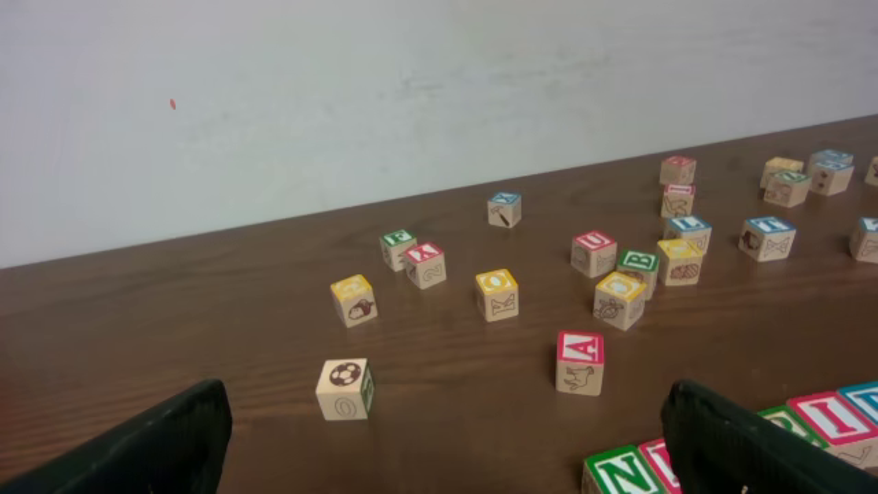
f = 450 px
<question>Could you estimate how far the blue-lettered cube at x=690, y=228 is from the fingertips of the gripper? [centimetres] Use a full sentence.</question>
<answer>Measured at the fingertips, my distance to the blue-lettered cube at x=690, y=228 is 40.5cm.</answer>
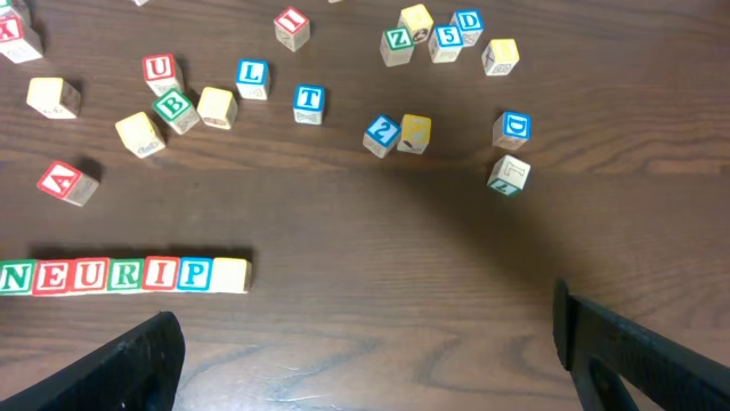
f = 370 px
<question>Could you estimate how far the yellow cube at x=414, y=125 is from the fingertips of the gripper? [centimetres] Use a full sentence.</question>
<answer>Measured at the fingertips, my distance to the yellow cube at x=414, y=125 is 33.3cm.</answer>
